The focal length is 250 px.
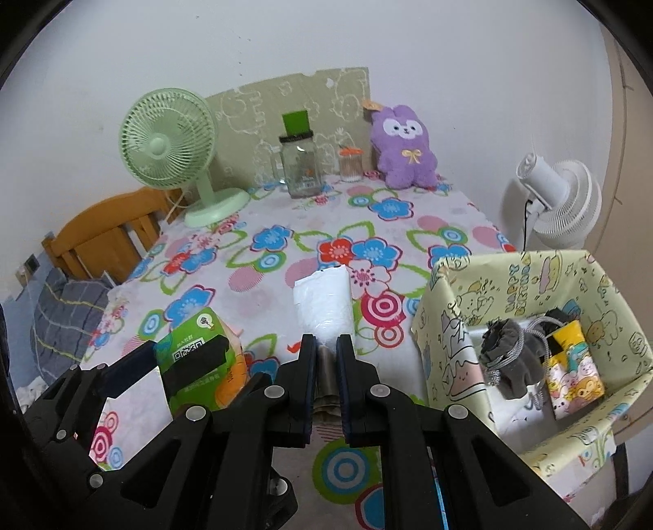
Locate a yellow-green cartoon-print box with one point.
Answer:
[461,310]

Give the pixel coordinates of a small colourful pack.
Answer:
[571, 367]

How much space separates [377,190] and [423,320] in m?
0.39

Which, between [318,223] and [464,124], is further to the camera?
[464,124]

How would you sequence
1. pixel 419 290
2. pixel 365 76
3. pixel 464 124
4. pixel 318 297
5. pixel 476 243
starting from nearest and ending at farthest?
pixel 318 297 → pixel 419 290 → pixel 476 243 → pixel 365 76 → pixel 464 124

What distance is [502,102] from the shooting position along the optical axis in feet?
1.46

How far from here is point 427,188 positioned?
0.50m

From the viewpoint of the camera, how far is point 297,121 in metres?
0.42

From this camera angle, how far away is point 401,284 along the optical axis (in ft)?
0.97

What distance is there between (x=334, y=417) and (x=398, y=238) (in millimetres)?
305

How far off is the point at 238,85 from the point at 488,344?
2.273ft

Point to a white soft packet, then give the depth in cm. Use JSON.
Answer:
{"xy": [325, 302], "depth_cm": 14.5}

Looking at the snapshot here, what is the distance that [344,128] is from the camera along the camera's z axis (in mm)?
549

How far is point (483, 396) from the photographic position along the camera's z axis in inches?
3.65

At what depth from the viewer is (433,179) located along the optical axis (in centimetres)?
48.7

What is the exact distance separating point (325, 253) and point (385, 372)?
19.8cm

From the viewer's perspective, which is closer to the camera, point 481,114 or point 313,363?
point 313,363

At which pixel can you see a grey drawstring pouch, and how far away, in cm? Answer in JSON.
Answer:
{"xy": [510, 359], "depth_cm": 13.2}

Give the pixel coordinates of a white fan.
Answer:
(559, 204)

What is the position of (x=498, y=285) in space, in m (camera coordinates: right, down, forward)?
(0.145, 0.005, 0.173)

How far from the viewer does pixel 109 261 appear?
738mm

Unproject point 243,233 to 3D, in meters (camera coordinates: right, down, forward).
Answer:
(-0.151, -0.085, 0.449)
